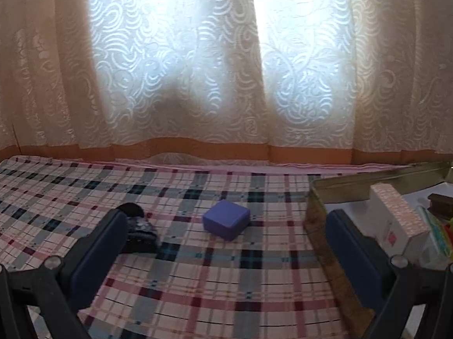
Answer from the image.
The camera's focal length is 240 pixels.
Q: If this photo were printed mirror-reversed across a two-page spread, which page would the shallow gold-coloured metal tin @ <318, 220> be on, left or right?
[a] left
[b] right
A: a
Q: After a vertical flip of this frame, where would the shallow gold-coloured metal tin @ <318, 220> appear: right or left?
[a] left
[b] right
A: b
